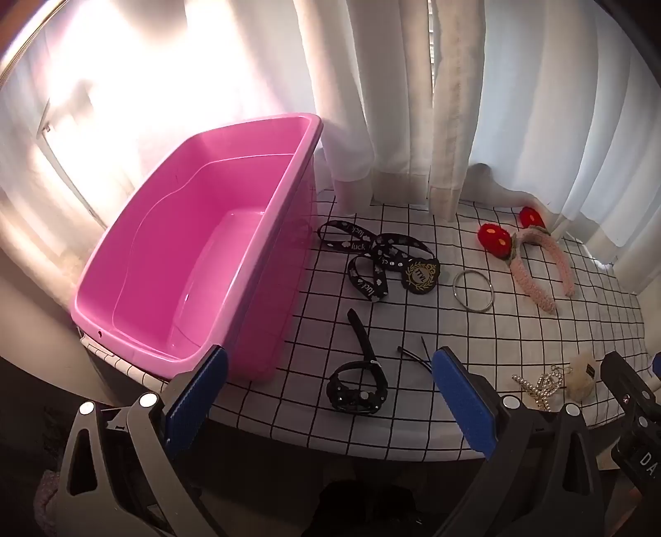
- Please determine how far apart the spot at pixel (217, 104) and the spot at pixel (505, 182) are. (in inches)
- 20.1 inches
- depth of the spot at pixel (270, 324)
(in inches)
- 10.4 inches
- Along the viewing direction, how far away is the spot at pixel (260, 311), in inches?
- 8.9 inches
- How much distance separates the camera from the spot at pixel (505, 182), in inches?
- 13.8 inches
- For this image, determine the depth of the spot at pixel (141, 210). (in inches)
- 11.0 inches
